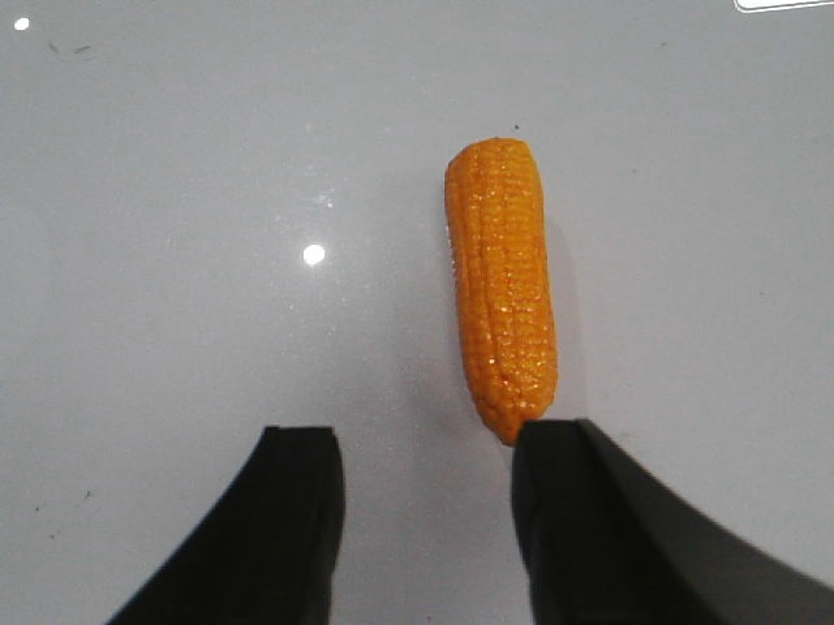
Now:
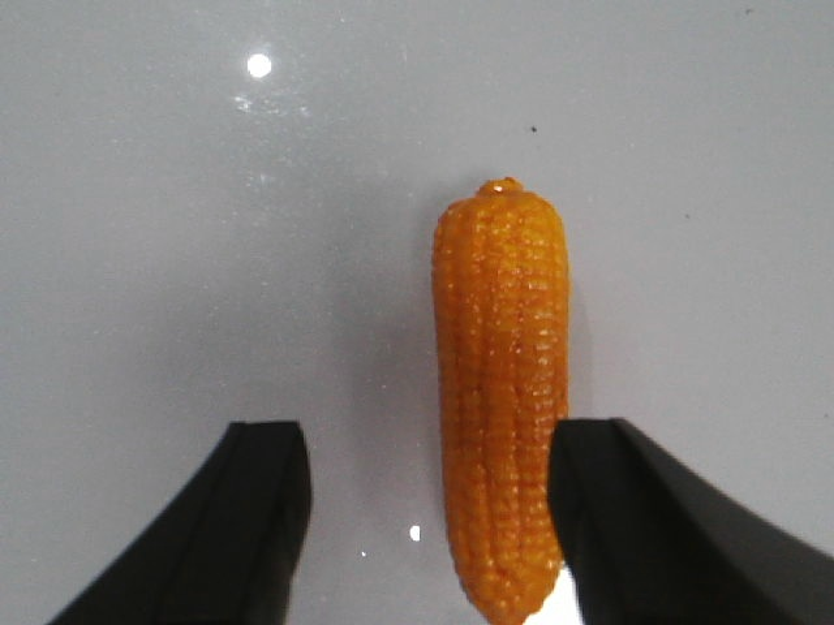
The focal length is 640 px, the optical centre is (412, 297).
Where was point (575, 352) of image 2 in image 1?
[558, 266]
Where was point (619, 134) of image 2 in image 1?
[579, 125]
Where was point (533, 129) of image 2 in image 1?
[516, 127]
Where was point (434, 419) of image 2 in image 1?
[452, 320]
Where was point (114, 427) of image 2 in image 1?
[210, 339]
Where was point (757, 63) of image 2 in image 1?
[675, 75]
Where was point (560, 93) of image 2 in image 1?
[534, 104]
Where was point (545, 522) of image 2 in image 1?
[532, 339]
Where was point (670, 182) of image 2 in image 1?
[620, 151]
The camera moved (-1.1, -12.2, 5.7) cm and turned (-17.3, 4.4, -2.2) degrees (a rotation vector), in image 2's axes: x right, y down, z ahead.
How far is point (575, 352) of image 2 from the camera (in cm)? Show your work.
Match in image 1: (558, 266)
Lens distortion: small
With the camera's turn undone = (558, 266) rotated by (17.3, -4.4, 2.2) degrees = (519, 70)
Shift in y = 70 - 352 = -282 px
Pixels from centre = 70 - 297 = -227 px
Depth = (focal length * move down - pixels from centre * move ahead) / shift = (640 * (-12.2) - (-227) * 5.7) / (-282) = (-7808 - (-1293.9)) / (-282) = -6514.1 / (-282) = 23.1 cm
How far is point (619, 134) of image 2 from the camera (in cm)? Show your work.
Match in image 1: (579, 125)
Lens distortion: small
With the camera's turn undone = (579, 125) rotated by (17.3, -4.4, 2.2) degrees = (558, -95)
Shift in y = -95 - 134 = -229 px
Pixels from centre = -95 - 297 = -392 px
Depth = (focal length * move down - pixels from centre * move ahead) / shift = (640 * (-12.2) - (-392) * 5.7) / (-229) = (-7808 - (-2234.4)) / (-229) = -5573.6 / (-229) = 24.3 cm
